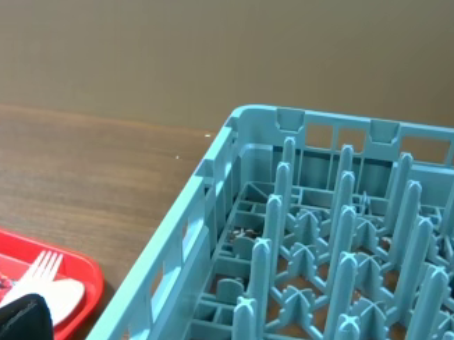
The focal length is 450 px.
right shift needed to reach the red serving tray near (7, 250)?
No.
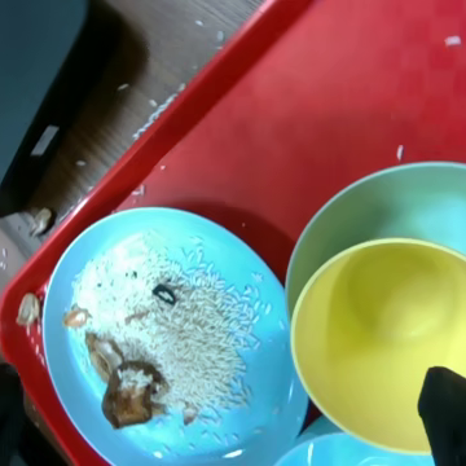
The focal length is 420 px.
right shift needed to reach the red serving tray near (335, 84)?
Yes.
